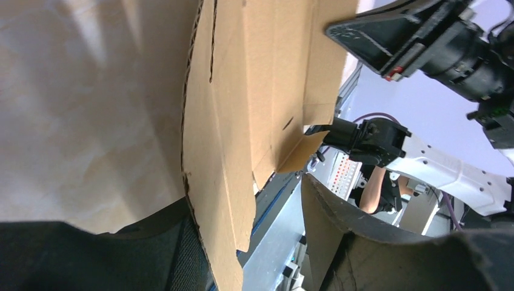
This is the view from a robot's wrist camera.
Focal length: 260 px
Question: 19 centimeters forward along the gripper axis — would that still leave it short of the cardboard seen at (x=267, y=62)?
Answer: nope

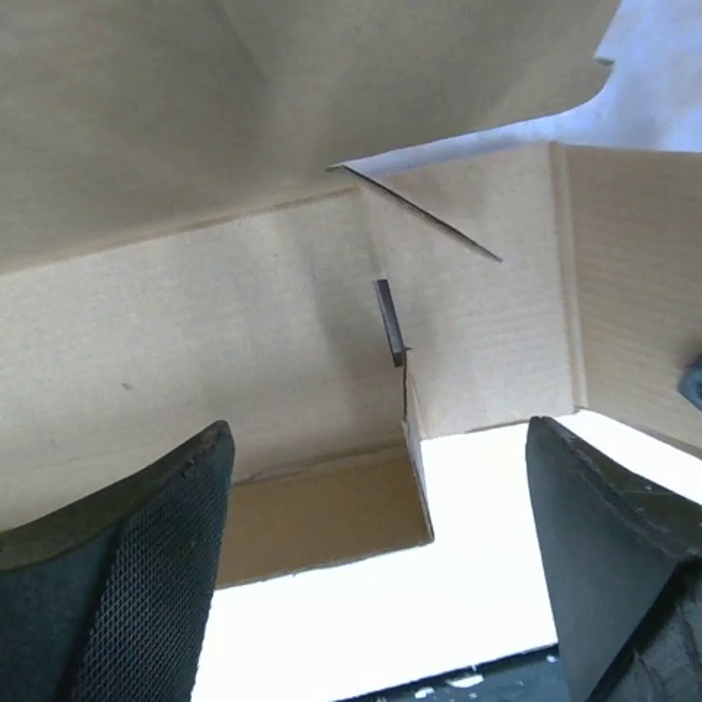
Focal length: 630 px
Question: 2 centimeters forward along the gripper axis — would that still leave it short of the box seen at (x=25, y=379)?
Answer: yep

